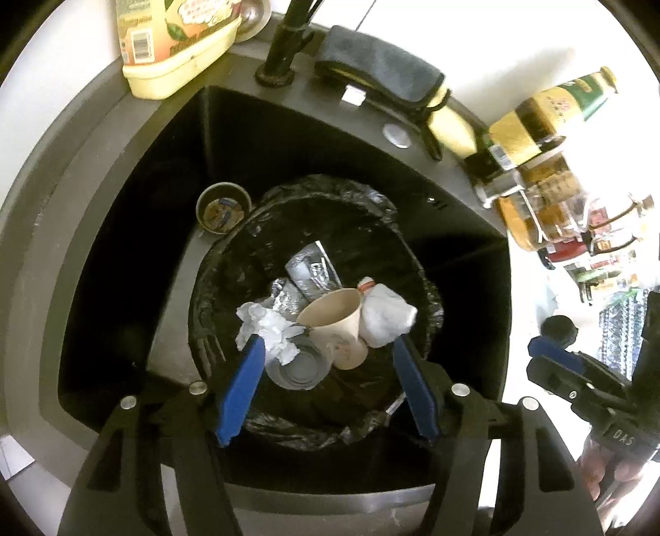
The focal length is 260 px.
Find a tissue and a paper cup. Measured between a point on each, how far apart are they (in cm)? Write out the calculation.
Tissue: pixel (269, 324), depth ≈ 26.0 cm
Paper cup: pixel (333, 317), depth ≈ 28.5 cm
Difference across the image ≈ 6.8 cm
Depth difference = 28.5 − 26.0 = 2.5 cm
Straight-line distance = √(difference across the image² + depth difference²) = √(6.8² + 2.5²) = 7.2 cm
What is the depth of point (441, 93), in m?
0.222
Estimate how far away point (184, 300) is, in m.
0.294
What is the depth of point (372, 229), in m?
0.289
